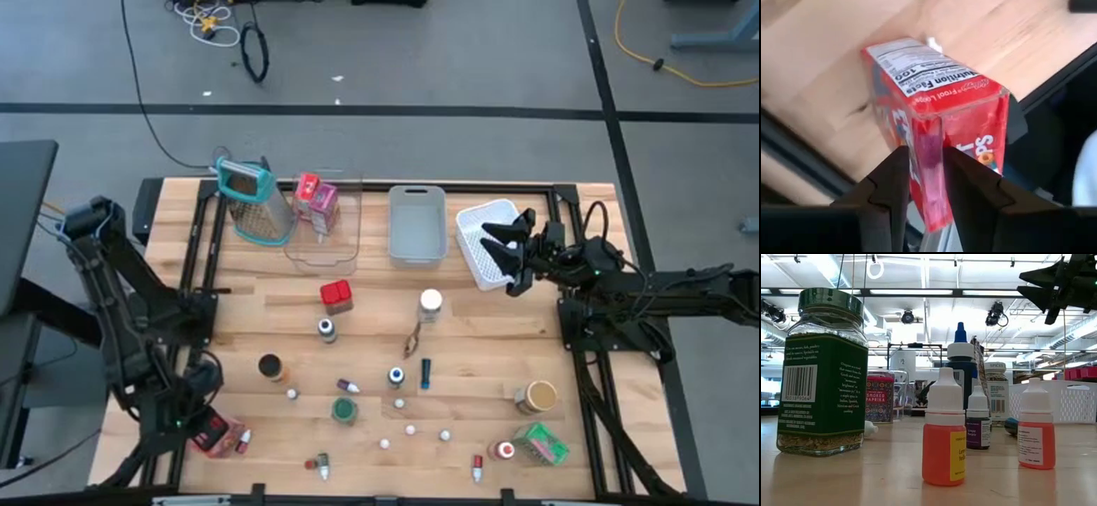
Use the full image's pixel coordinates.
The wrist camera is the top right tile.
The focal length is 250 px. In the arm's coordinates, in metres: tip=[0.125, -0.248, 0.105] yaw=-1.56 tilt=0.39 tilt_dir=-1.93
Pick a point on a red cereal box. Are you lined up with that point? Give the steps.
Red cereal box: pixel (938, 121)
Going straight down, the gripper lands at: (928, 159)
Gap right in the picture ≈ 0.001 m
Gap up in the picture ≈ 0.020 m
Picture right, in the arm's axes = (cos(yaw), sin(yaw)) = (cos(-1.56), sin(-1.56)) = (0.011, -1.000)
Picture up, in the arm's axes = (-sin(yaw), cos(yaw)) = (1.000, 0.011)
Move = gap right × picture right + gap up × picture up = 0.001 × (0.011, -1.000) + 0.020 × (1.000, 0.011) = (0.020, -0.001) m
Target = tip + move = (0.125, -0.248) + (0.020, -0.001) = (0.145, -0.249) m
Distance to move = √(0.020² + (-0.001)²) = 0.02002 m
Lined up (within 0.02 m)? 0.02002 ≥ 0.02, so no
